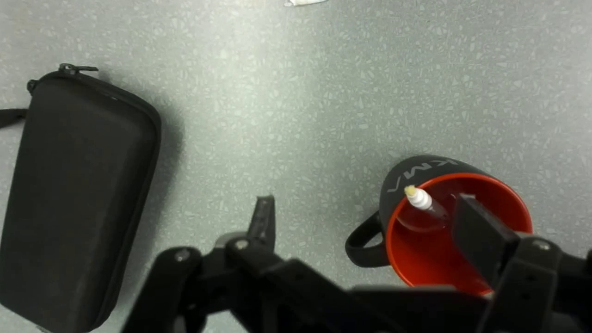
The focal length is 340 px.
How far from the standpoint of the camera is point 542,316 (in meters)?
0.078

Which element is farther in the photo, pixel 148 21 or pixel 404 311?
pixel 148 21

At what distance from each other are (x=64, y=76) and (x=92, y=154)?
0.063 metres

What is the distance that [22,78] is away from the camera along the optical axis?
30.7cm

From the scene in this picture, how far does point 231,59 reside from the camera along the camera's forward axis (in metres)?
0.282

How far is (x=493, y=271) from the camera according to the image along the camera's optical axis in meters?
0.129

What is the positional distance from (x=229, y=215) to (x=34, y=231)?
0.160 m

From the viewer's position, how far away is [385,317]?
0.077 meters

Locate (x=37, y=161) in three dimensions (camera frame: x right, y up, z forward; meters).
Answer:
(-0.205, 0.005, 0.268)

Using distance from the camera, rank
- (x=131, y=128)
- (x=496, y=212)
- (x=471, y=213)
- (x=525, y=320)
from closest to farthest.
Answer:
(x=525, y=320)
(x=471, y=213)
(x=496, y=212)
(x=131, y=128)

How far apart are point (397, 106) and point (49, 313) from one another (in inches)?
14.07

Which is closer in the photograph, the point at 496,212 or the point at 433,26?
the point at 496,212

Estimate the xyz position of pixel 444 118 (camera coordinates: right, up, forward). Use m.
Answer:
(0.119, 0.040, 0.276)

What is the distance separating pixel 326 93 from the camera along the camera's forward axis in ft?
0.922

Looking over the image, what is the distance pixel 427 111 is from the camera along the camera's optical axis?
0.276 metres

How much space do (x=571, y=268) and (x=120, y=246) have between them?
1.006ft

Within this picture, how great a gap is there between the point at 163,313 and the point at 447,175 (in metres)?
0.172

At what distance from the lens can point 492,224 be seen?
0.130 m

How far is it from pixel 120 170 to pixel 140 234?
0.101m

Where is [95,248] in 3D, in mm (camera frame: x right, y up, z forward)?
(-168, -68, 283)

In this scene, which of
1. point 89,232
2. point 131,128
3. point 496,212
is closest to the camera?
point 496,212

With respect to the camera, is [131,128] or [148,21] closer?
[131,128]

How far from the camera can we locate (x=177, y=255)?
0.107 m
